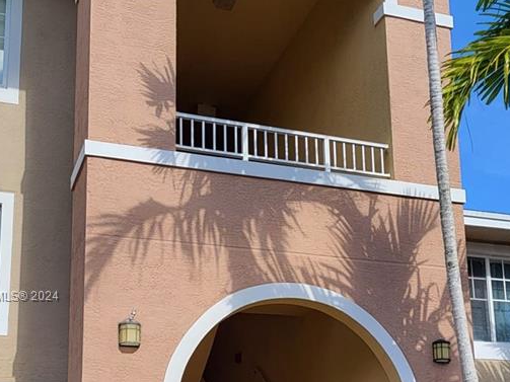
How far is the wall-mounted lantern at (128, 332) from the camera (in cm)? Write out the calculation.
Opposite edges: (131, 312), (130, 352)
Actual span ~ 37.6 cm
Span in pixels = sqrt((131 - 130)**2 + (352 - 312)**2) = 40 px
Focal length ~ 930 px
Depth = focal length * actual span / span in pixels = 930 * 37.6 / 40 = 874.2 cm
